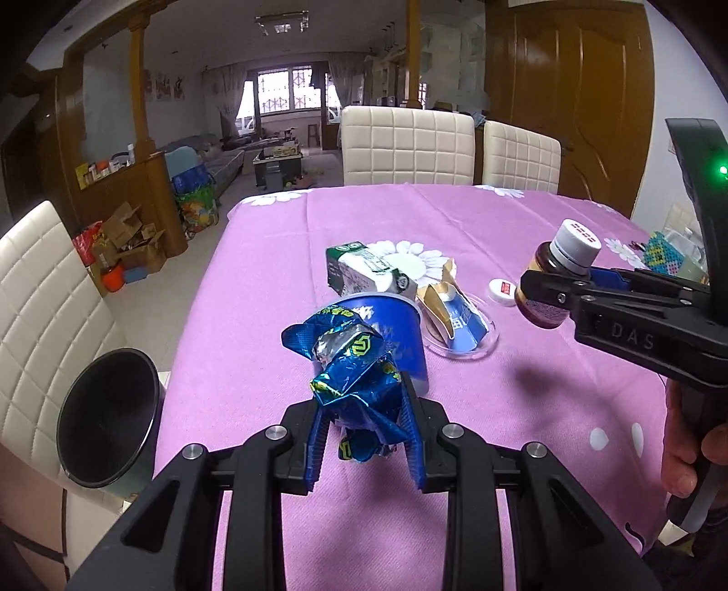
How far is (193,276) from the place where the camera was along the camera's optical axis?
1.665 meters

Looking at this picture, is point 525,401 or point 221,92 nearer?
point 525,401

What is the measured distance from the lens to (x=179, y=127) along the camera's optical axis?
2906 mm

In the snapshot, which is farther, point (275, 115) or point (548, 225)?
point (275, 115)

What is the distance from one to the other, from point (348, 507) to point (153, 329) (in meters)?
1.668

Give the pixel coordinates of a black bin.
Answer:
(107,418)

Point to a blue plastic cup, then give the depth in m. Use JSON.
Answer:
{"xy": [396, 327], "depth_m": 0.156}

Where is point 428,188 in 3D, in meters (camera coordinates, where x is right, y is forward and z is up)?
(0.149, 0.601, 0.281)

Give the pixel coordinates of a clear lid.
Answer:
[490, 343]

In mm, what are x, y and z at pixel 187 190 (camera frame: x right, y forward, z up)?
(-1562, 1946, 1043)

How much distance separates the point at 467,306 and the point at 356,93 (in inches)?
227.47

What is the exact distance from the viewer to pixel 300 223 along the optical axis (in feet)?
1.458

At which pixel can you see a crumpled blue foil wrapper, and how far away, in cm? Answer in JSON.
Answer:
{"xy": [352, 368], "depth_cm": 9.4}

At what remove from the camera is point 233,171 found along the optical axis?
3.322 meters

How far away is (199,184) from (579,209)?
8.823ft

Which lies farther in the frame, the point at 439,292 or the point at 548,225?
the point at 548,225

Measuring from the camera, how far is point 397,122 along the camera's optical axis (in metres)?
0.628

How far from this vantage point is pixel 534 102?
129.9 centimetres

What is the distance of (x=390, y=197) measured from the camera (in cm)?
54.4

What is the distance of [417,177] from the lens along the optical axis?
724mm

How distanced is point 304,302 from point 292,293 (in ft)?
0.074
